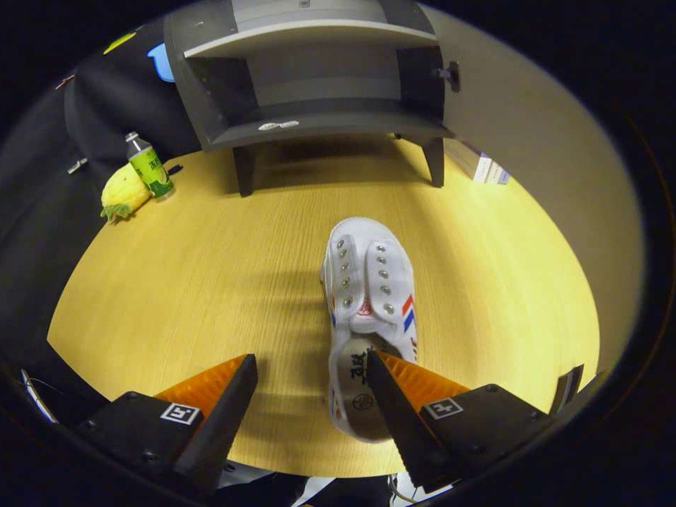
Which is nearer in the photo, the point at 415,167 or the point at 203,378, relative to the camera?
the point at 203,378

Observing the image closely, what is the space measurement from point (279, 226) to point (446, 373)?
0.283 m

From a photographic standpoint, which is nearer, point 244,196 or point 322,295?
point 322,295

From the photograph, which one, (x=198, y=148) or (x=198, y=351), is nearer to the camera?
(x=198, y=351)

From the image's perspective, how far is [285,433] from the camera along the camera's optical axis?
14.5 cm

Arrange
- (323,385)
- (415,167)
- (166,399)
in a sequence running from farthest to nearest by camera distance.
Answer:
(415,167) > (323,385) > (166,399)

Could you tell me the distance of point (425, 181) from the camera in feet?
1.166

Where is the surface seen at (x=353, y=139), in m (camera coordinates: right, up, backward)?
(0.043, 0.297, -0.464)

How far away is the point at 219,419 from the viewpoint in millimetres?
60

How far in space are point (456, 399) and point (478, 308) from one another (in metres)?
0.187

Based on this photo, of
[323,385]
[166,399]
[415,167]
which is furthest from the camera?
[415,167]

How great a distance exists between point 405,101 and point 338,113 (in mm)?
216

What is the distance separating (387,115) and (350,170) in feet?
0.432

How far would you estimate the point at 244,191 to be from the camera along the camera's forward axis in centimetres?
34.0

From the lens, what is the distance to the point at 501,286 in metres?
0.234

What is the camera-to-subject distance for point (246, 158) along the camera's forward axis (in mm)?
312

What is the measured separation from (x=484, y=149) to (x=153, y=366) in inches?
18.58

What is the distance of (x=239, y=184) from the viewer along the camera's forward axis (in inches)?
13.05

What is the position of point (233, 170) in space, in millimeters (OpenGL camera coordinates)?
(-208, 198, -411)

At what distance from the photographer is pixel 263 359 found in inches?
7.64

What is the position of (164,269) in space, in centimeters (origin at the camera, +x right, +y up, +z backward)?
(-24.7, -2.4, -26.3)

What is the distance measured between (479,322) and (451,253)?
10.2 centimetres

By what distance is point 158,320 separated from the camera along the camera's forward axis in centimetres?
21.4
